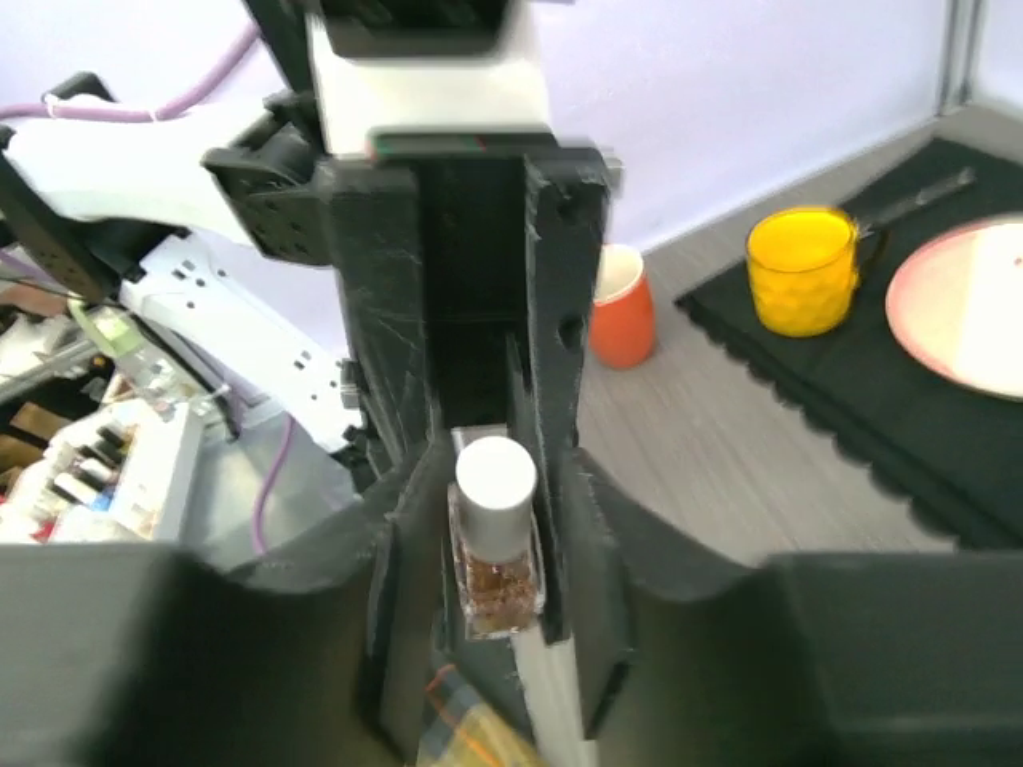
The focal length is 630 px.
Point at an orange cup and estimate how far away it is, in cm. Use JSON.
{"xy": [624, 320], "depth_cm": 58.8}
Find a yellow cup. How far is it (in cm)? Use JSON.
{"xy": [808, 262], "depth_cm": 55.2}
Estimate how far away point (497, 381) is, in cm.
20.2
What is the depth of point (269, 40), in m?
0.22
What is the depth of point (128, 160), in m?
0.33
